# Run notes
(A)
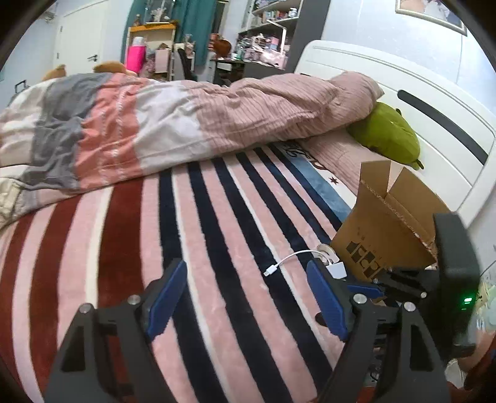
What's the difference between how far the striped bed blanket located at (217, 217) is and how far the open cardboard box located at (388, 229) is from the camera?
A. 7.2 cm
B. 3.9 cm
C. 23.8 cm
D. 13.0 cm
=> D.
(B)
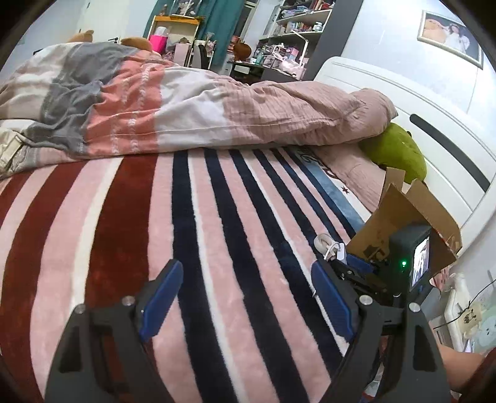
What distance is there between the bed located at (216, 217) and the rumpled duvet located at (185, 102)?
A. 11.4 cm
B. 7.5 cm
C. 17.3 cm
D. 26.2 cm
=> D.
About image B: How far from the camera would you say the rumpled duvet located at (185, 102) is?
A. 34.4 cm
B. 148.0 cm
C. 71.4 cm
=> A.
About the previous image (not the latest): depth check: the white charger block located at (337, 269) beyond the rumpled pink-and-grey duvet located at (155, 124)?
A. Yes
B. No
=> B.
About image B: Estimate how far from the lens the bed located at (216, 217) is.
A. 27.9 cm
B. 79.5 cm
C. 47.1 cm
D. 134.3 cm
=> A.
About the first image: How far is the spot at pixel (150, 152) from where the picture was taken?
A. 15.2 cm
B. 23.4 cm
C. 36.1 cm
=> C.
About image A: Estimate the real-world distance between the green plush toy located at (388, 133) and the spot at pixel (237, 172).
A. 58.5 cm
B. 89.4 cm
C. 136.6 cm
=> A.
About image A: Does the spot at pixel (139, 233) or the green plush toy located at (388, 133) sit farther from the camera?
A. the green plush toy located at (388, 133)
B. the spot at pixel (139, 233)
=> A.
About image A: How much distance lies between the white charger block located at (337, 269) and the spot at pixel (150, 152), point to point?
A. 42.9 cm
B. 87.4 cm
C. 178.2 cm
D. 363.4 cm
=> A.
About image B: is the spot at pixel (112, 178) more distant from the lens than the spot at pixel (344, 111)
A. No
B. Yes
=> A.
